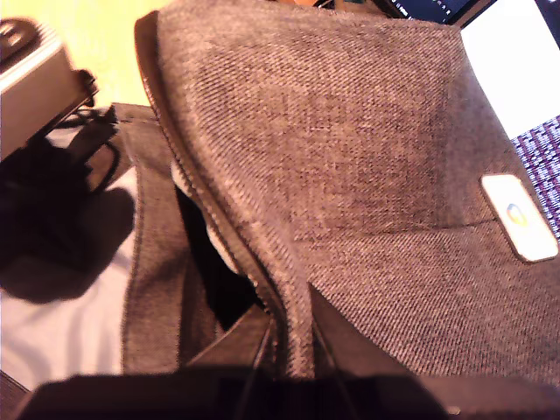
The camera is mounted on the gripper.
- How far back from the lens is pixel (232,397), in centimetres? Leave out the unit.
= 6.3
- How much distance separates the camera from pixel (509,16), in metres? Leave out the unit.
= 0.437
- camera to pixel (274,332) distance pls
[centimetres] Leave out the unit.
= 9.9
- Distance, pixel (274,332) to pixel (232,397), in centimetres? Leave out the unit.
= 3.7
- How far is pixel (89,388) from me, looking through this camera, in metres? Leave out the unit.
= 0.055
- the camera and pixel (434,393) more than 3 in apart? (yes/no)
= No.
